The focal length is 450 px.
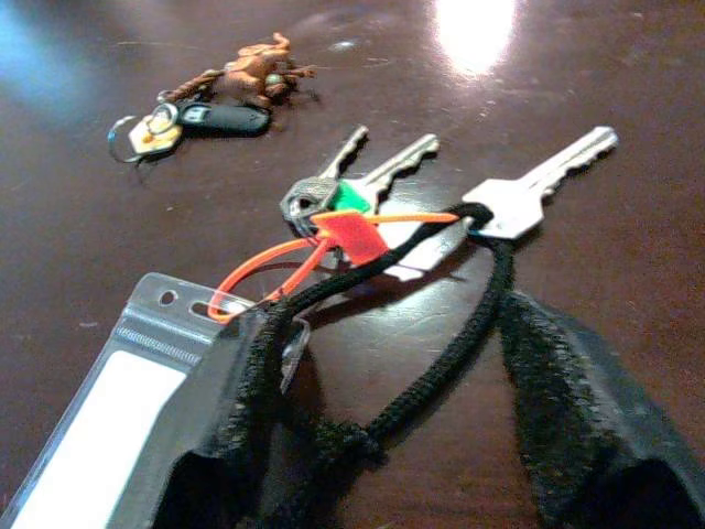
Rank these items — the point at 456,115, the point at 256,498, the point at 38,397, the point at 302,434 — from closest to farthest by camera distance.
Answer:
the point at 256,498
the point at 302,434
the point at 38,397
the point at 456,115

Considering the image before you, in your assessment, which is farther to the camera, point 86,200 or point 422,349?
point 86,200

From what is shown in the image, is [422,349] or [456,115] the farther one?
[456,115]

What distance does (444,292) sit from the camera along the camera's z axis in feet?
0.41

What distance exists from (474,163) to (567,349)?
9.0cm

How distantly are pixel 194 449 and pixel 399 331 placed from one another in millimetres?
68

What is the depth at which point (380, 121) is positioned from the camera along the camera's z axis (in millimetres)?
182

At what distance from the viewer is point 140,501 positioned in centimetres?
6.1

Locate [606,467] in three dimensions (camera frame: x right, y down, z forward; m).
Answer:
(0.038, 0.031, 0.066)

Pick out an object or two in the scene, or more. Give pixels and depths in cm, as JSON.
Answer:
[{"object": "badge holder", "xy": [122, 409], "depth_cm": 12.6}, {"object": "keys", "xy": [375, 203], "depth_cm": 14.9}]

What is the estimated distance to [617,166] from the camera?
5.58 inches

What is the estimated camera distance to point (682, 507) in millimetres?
62

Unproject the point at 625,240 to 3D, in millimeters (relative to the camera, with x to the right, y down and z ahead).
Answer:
(77, -5, 125)

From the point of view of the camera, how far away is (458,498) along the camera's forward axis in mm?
95

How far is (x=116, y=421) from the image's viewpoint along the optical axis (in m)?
0.12

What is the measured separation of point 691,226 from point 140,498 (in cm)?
14.2

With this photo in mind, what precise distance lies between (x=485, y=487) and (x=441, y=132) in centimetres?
12.2

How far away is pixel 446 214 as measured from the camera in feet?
0.43
